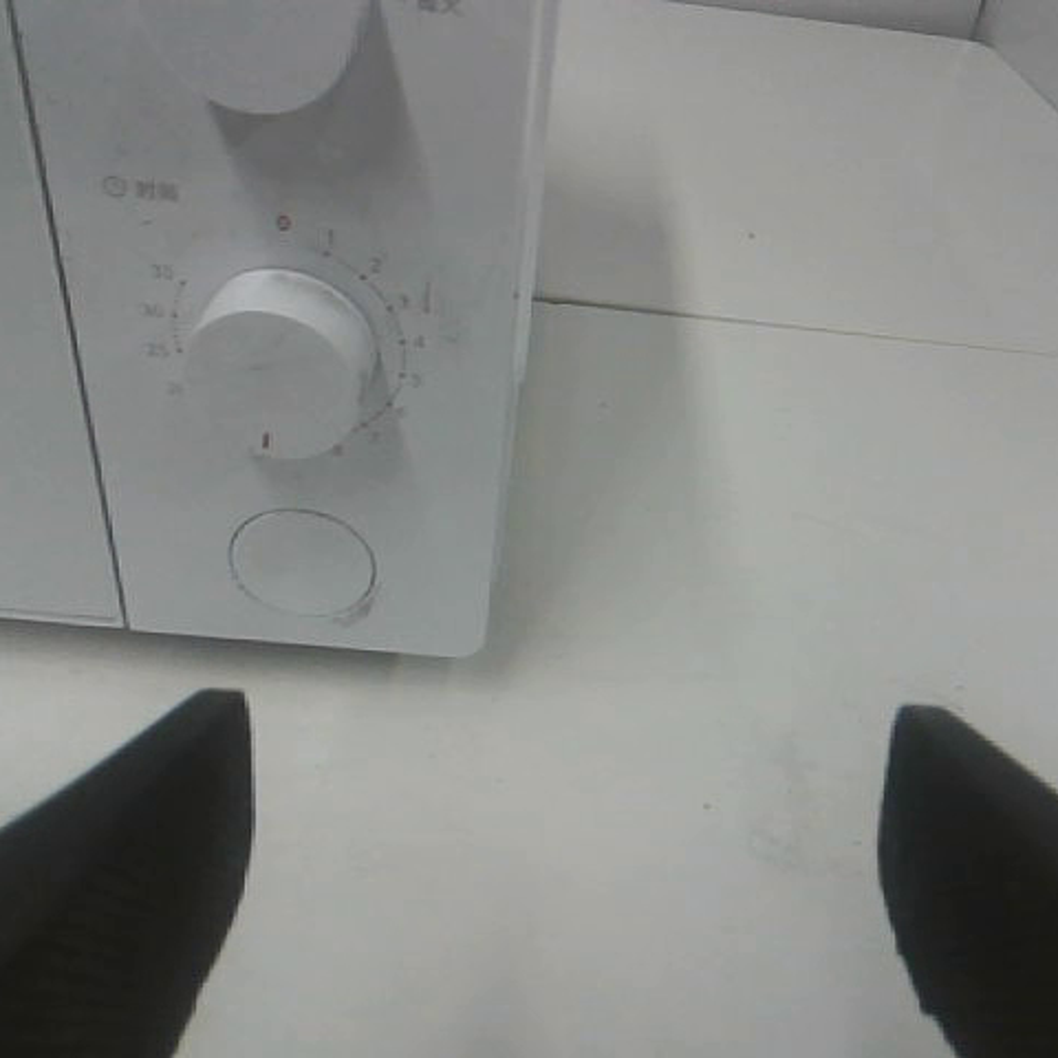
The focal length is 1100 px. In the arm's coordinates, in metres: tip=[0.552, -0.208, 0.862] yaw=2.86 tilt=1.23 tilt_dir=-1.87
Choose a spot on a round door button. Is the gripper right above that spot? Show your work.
Round door button: pixel (300, 563)
Going straight down, the gripper lands: below the picture
Offset right in the picture ~ -0.060 m
Offset up in the picture ~ 0.124 m
Picture right, in the arm's axes = (cos(yaw), sin(yaw)) = (cos(2.86), sin(2.86)) = (-0.961, 0.278)
Picture up, in the arm's axes = (-sin(yaw), cos(yaw)) = (-0.278, -0.961)
Move = offset right * picture right + offset up * picture up = -0.060 * (-0.961, 0.278) + 0.124 * (-0.278, -0.961) = (0.023, -0.136) m
Target = tip + move = (0.552, -0.208) + (0.023, -0.136) = (0.575, -0.344) m
Distance to move = sqrt(0.023**2 + (-0.136)**2) = 0.138 m
Lined up (within 0.02 m)? 0.138 >= 0.02, so no
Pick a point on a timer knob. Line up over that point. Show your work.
Timer knob: pixel (278, 364)
Going straight down, the gripper lands: below the picture
Offset right in the picture ~ -0.057 m
Offset up in the picture ~ 0.114 m
Picture right, in the arm's axes = (cos(yaw), sin(yaw)) = (cos(2.86), sin(2.86)) = (-0.961, 0.278)
Picture up, in the arm's axes = (-sin(yaw), cos(yaw)) = (-0.278, -0.961)
Move = offset right * picture right + offset up * picture up = -0.057 * (-0.961, 0.278) + 0.114 * (-0.278, -0.961) = (0.023, -0.125) m
Target = tip + move = (0.552, -0.208) + (0.023, -0.125) = (0.575, -0.333) m
Distance to move = sqrt(0.023**2 + (-0.125)**2) = 0.127 m
Already lined up (within 0.02 m)? 0.127 >= 0.02, so no
